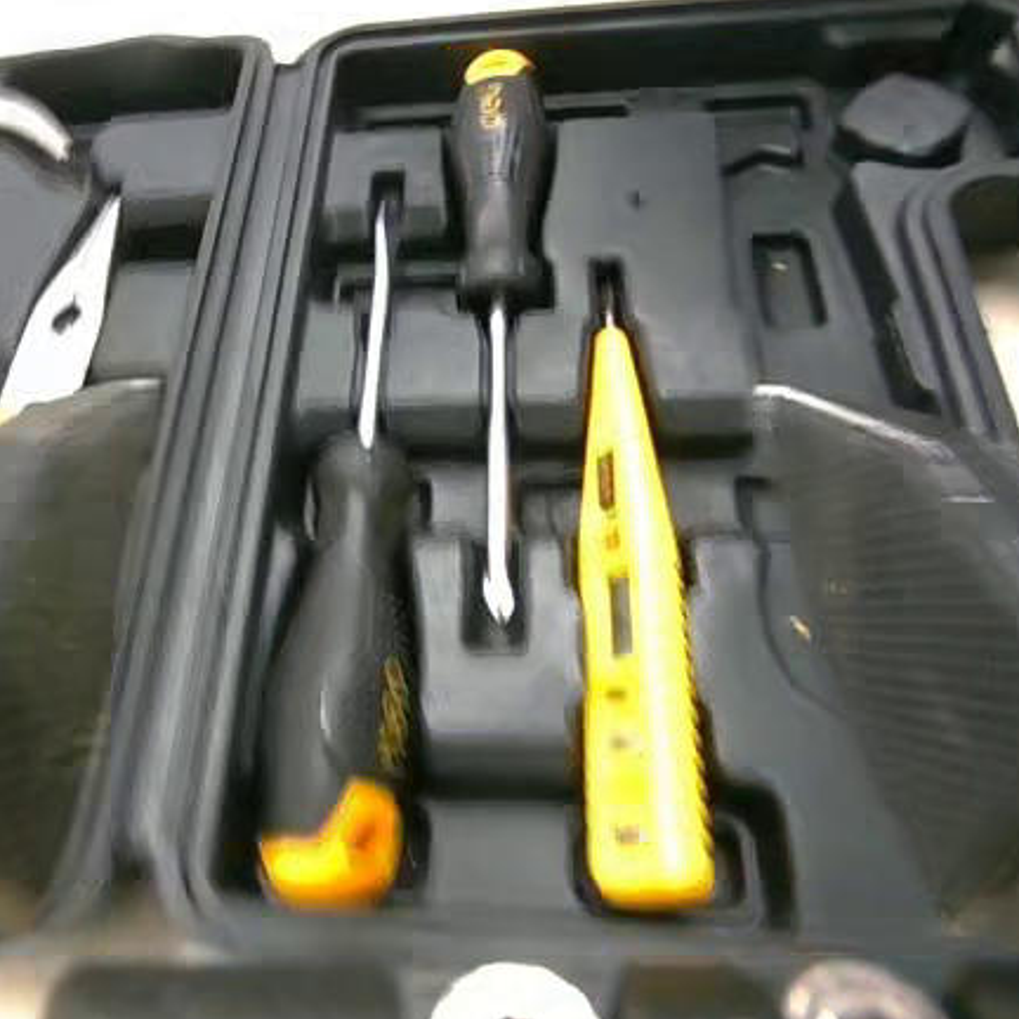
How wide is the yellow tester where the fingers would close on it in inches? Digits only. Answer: 0.7
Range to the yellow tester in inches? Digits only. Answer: 6.1
